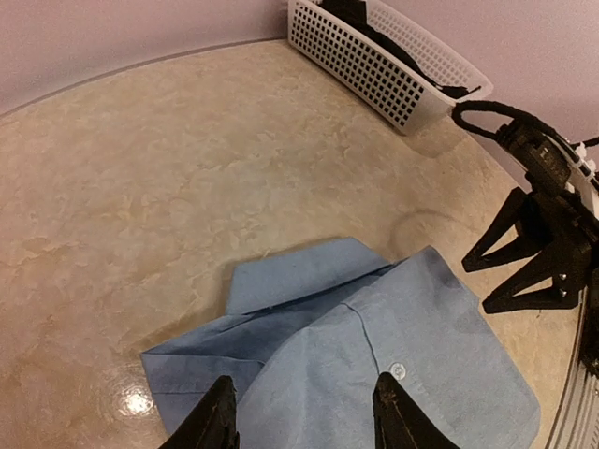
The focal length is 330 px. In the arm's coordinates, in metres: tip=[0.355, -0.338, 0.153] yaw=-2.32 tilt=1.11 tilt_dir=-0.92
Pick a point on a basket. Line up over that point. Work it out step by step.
Basket: pixel (374, 61)
Going straight down, the gripper lands at: (239, 413)
Error right in the image ≈ 0.130 m
Error up in the image ≈ 0.402 m
Image right, in the arm's axes = (cos(yaw), sin(yaw)) = (cos(-2.32), sin(-2.32)) = (-0.681, -0.732)
Image up, in the arm's axes = (-sin(yaw), cos(yaw)) = (0.732, -0.681)
Move = error right * image right + error up * image up = 0.130 * (-0.681, -0.732) + 0.402 * (0.732, -0.681) = (0.206, -0.369) m
Target = tip + move = (0.355, -0.338) + (0.206, -0.369) = (0.561, -0.707) m
Distance to move = sqrt(0.206^2 + (-0.369)^2) = 0.423 m
Lined up to begin with (within 0.02 m)? 0.423 >= 0.02, so no
